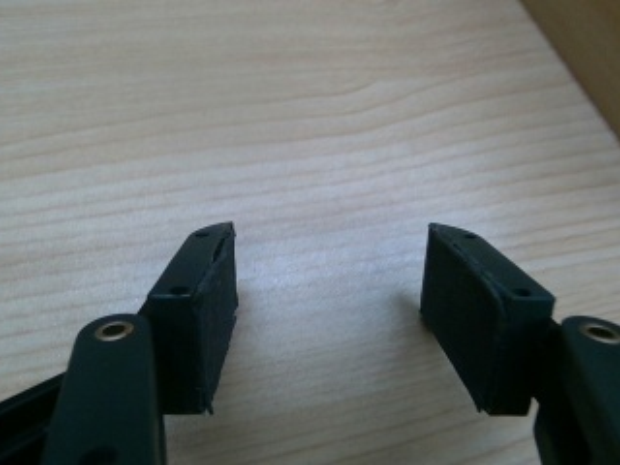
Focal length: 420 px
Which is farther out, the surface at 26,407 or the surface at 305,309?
the surface at 305,309

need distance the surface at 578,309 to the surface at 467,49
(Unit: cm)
10.4 centimetres

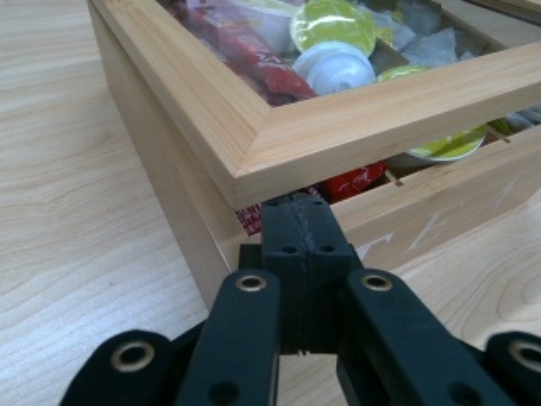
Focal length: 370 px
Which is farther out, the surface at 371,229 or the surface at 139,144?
the surface at 139,144

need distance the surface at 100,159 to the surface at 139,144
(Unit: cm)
3.3 centimetres

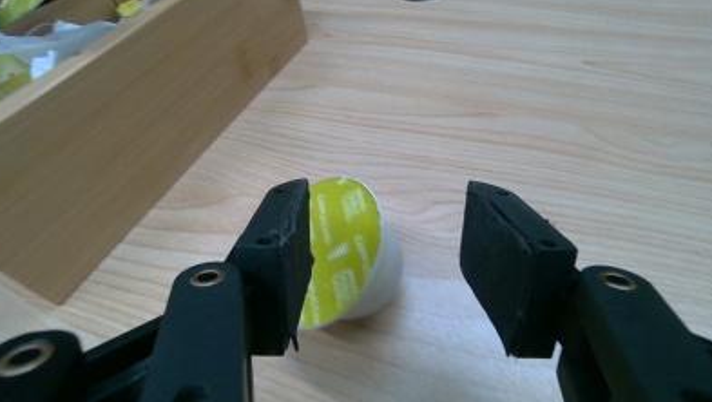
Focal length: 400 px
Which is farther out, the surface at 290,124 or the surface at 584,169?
the surface at 290,124

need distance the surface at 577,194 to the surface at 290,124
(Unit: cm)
15.5 centimetres

